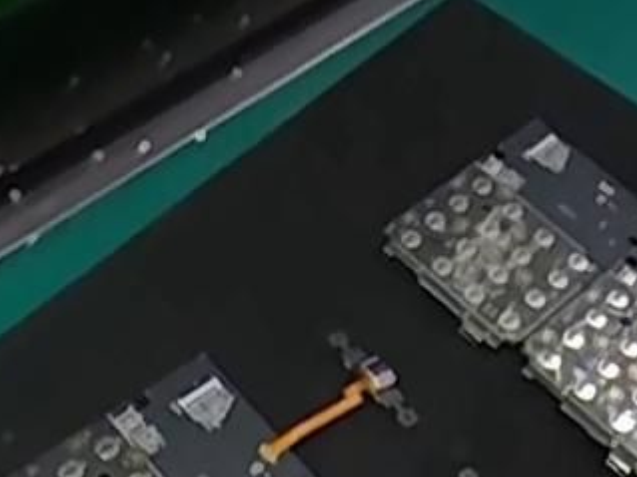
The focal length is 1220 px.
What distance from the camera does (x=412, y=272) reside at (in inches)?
14.30

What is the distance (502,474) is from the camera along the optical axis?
0.33 meters

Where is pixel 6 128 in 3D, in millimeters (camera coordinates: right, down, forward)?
(-99, -35, 390)

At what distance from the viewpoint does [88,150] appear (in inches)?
15.33

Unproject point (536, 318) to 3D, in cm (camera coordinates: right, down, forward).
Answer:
(6.4, 2.3, 35.6)

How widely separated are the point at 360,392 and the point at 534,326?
5.7 centimetres

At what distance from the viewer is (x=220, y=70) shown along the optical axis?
0.42 meters

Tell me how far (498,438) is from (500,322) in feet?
0.12

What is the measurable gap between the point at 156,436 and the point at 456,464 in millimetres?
81

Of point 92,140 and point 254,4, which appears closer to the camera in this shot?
point 92,140

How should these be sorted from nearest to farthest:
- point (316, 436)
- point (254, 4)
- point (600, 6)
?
point (316, 436), point (254, 4), point (600, 6)

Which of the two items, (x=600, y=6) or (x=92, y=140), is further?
(x=600, y=6)

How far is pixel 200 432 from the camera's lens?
0.32 m

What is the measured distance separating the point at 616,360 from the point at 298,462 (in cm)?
9.9

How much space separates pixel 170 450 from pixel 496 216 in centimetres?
12.8

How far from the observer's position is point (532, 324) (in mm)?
354

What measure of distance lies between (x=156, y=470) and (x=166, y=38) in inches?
6.81

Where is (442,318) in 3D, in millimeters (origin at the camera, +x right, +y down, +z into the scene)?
(36, 23, 357)

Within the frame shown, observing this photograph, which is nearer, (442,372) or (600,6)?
(442,372)

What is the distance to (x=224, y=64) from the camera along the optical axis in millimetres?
420

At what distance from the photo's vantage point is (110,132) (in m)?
0.40

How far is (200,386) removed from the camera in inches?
12.93

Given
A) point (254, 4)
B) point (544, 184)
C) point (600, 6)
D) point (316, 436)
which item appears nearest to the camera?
point (316, 436)
